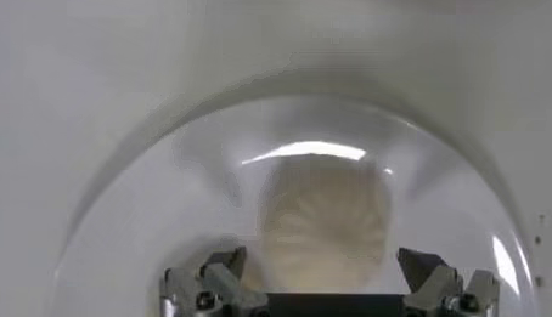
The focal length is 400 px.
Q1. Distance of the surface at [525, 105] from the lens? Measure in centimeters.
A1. 26.5 cm.

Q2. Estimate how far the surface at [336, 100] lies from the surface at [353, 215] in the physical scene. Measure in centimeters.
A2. 7.6 cm.

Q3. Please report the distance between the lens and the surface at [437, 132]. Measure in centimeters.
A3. 26.2 cm.

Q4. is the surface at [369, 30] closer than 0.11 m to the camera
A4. No.

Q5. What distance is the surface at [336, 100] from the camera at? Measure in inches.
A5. 9.4 in.

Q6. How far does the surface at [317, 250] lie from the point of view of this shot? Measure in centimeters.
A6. 25.8 cm.

